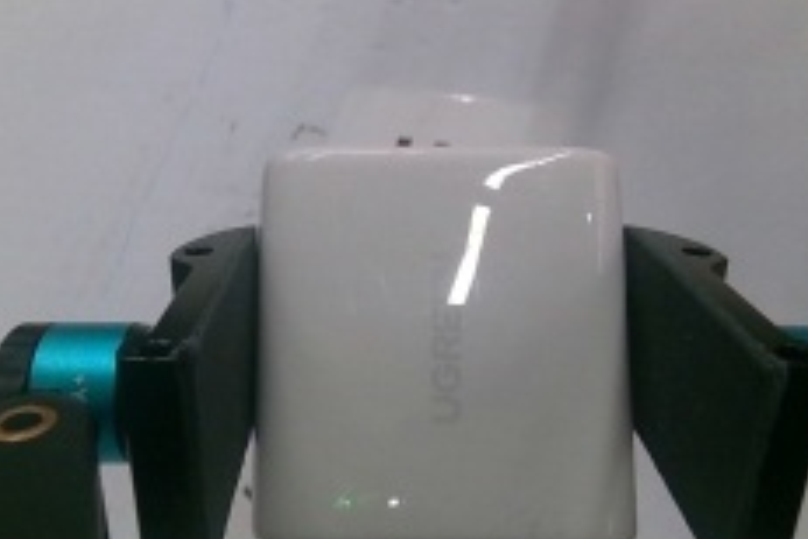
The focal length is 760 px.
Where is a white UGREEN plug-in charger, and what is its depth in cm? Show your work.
Pixel: (445, 428)
Opposite edges: (260, 346), (624, 346)
Apparent span = 624 − 260 = 364 px
True span ≈ 4.5 cm
Distance from the camera = focal length × true span / apparent span = 760 × 4.5 / 364 = 9.4 cm
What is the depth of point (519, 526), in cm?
8.9
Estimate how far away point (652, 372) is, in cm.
9.1
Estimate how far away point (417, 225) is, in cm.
9.5
